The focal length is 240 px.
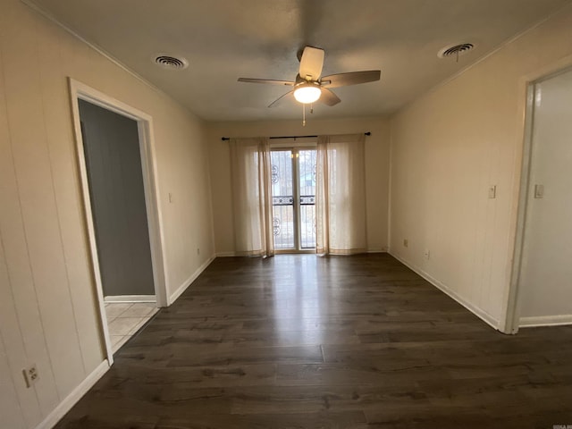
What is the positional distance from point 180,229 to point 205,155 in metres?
1.58

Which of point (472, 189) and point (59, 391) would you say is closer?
point (59, 391)

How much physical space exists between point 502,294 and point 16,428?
3356 mm

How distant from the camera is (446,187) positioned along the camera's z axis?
8.97ft

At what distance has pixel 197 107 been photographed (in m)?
3.34

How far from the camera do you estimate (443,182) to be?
278cm

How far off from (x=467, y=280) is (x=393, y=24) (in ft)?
8.01

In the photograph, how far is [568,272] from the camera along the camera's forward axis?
208 cm

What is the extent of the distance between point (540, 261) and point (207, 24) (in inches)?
127

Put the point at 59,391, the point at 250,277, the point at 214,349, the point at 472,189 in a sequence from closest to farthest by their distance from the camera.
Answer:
the point at 59,391 < the point at 214,349 < the point at 472,189 < the point at 250,277

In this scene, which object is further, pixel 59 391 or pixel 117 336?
pixel 117 336

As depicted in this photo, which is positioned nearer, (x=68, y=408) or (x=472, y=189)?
(x=68, y=408)

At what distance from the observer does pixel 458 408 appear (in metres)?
1.40

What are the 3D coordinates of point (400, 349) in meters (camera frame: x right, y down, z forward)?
(0.91, 1.08, 1.90)

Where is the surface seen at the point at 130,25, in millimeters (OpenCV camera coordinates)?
(-1033, -1252, 1576)

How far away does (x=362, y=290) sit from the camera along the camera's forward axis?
2.94 meters

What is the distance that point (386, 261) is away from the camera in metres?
3.95

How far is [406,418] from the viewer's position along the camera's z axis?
1.35 meters

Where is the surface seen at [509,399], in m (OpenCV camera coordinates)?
(1.36, 1.13, 1.45)

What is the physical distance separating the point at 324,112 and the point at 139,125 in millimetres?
2539

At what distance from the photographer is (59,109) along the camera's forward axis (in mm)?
1504

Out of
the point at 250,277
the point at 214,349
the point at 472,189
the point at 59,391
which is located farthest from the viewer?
the point at 250,277

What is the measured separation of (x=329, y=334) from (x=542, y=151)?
90.3 inches
